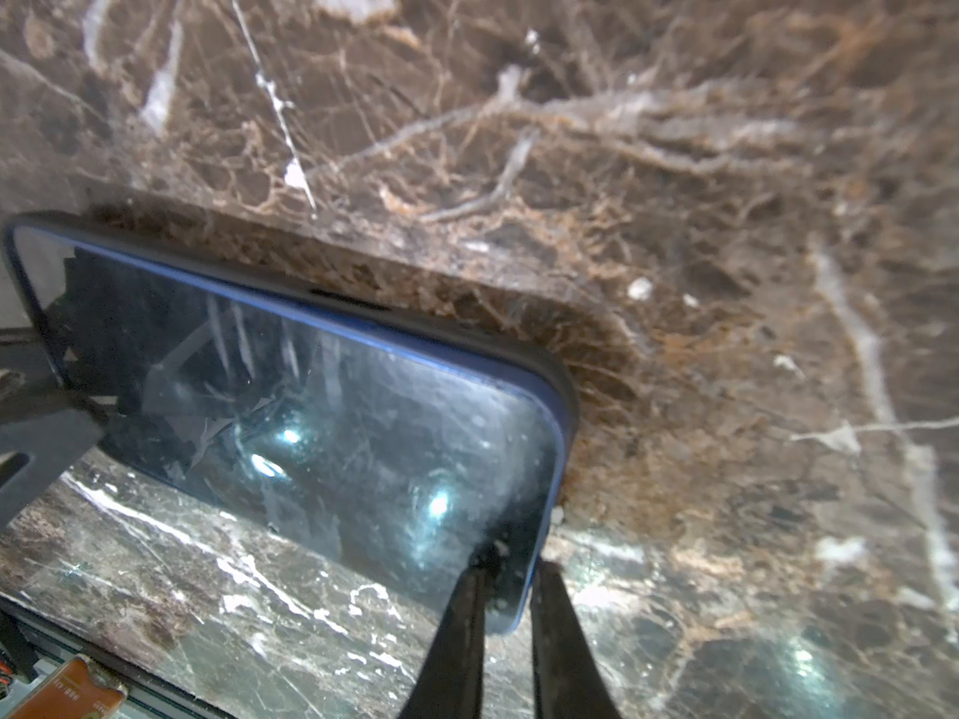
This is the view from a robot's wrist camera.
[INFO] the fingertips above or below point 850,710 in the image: above
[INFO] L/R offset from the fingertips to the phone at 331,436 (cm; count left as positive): 4.0
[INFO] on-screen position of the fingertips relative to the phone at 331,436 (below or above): below
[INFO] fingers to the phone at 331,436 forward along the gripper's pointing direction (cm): 1.4
